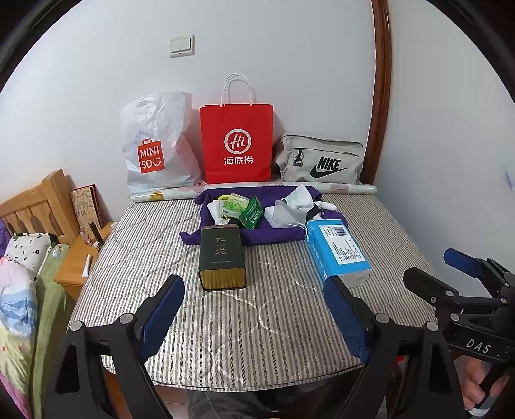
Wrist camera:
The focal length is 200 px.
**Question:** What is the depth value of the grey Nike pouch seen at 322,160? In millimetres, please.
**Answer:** 627 mm

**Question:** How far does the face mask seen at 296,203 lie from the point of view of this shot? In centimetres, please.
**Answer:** 52.5 cm

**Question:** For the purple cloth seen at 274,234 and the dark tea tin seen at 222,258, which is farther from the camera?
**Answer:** the purple cloth

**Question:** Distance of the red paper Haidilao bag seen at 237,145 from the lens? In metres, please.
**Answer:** 0.595 m

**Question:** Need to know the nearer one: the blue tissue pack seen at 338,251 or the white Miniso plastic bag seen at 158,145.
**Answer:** the blue tissue pack

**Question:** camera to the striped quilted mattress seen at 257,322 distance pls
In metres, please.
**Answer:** 0.302 m

